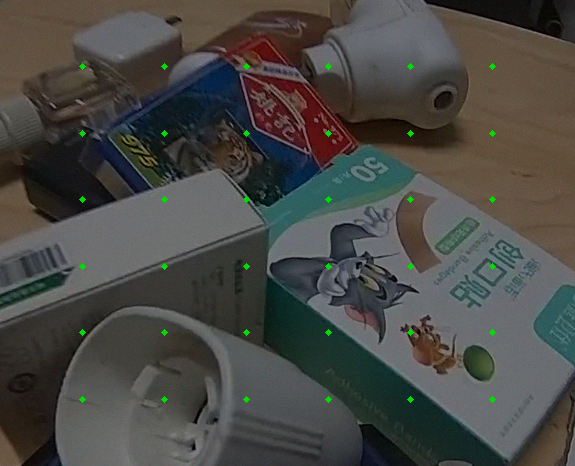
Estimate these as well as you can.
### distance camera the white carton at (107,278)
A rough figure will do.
~13 centimeters.

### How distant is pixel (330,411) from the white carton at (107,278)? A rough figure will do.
~5 centimeters.

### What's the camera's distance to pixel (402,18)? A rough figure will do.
~25 centimeters.

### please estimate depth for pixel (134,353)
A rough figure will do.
~11 centimeters.

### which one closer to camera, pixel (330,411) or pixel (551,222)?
Pixel (330,411).

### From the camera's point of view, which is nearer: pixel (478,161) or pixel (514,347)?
Pixel (514,347).

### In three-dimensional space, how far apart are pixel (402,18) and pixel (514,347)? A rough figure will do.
~15 centimeters.

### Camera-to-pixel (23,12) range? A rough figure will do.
~36 centimeters.

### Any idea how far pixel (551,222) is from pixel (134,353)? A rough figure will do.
~19 centimeters.

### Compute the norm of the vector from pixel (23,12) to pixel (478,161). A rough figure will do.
~29 centimeters.

